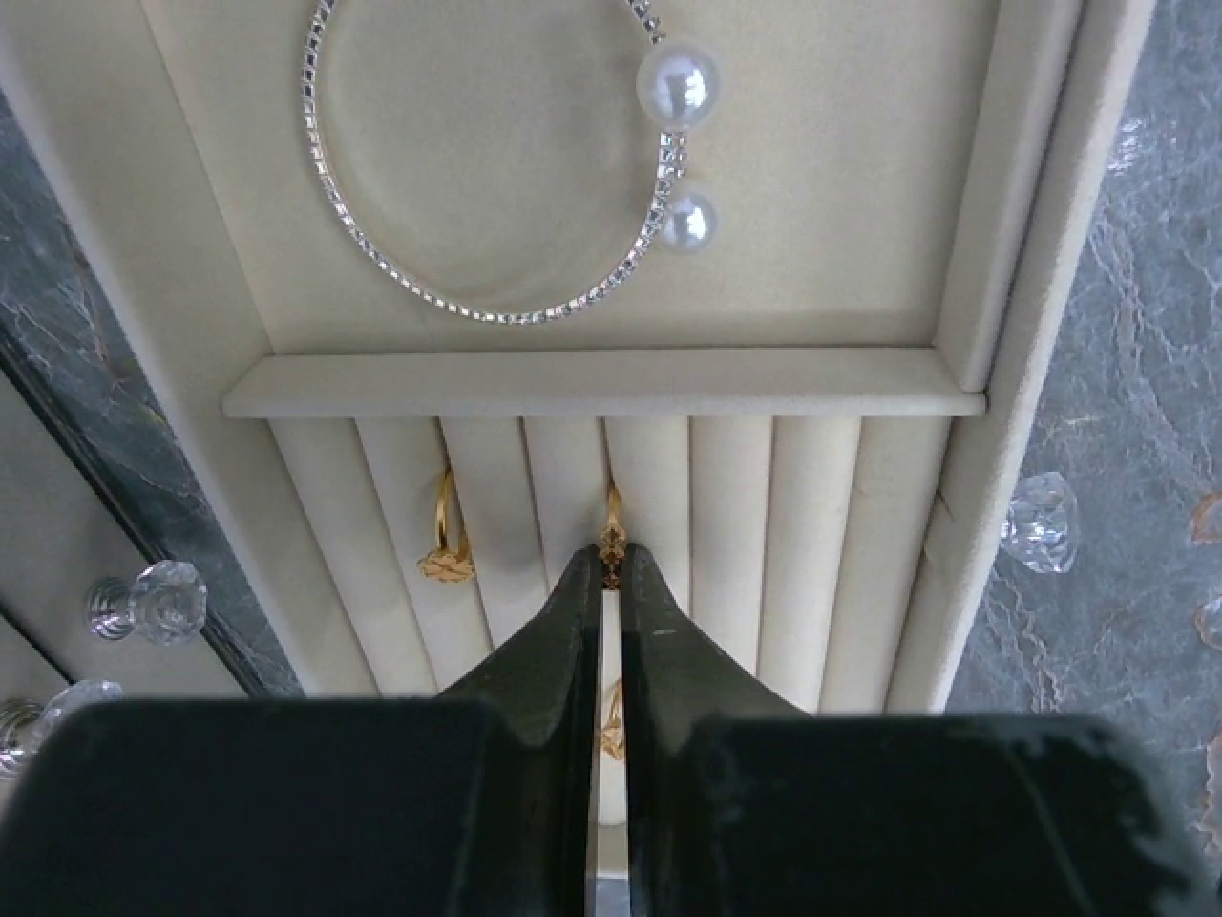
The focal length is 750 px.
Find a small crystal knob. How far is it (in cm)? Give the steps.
Pixel: (163, 606)
Edges: (146, 570), (146, 637)
Apparent size = 637 - 570 = 67 px
Actual size: about 1.4 cm
Distance = focal length * actual size / apparent size = 750 * 1.4 / 67 = 15.7 cm
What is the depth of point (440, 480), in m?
0.141
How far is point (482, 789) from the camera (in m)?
0.035
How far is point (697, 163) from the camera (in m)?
0.114
